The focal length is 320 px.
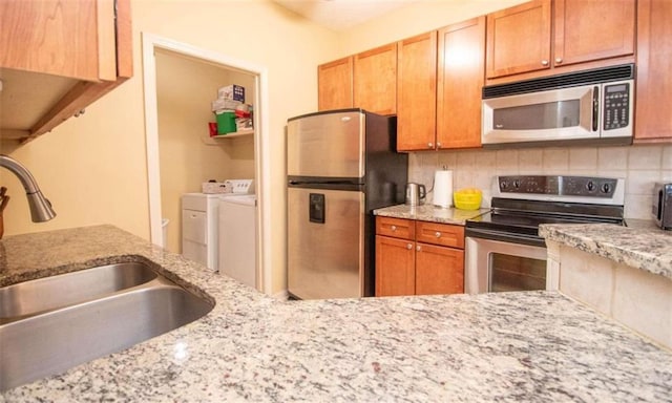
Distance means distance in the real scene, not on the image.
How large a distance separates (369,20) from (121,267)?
2.93 m

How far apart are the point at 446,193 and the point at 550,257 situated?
181cm

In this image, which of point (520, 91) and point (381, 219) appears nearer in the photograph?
point (520, 91)

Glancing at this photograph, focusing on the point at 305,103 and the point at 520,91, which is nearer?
the point at 520,91

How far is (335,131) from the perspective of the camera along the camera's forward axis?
2.43 m

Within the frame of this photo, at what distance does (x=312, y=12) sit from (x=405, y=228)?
2.07 metres

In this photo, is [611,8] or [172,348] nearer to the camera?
[172,348]

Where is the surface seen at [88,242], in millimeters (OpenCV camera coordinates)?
(-1049, 176, 1361)

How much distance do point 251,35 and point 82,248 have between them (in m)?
2.01

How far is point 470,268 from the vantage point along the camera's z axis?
77.6 inches

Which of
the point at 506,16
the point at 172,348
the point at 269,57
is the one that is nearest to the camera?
the point at 172,348

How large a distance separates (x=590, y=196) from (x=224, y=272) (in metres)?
3.05

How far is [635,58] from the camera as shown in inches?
65.7

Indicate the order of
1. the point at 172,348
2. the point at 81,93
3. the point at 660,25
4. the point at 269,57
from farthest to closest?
the point at 269,57, the point at 660,25, the point at 81,93, the point at 172,348

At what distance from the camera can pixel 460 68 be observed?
7.38 feet

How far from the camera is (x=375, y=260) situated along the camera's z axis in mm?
2475

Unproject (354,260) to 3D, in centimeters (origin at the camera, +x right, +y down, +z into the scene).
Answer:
(14, 44, 240)

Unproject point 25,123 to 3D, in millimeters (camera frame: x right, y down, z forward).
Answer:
(-1186, -299, 1227)

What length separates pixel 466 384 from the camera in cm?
41

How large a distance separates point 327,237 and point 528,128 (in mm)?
1569

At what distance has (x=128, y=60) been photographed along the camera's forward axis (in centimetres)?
50

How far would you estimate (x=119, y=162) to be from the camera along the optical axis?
6.29 feet

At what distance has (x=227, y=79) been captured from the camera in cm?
395
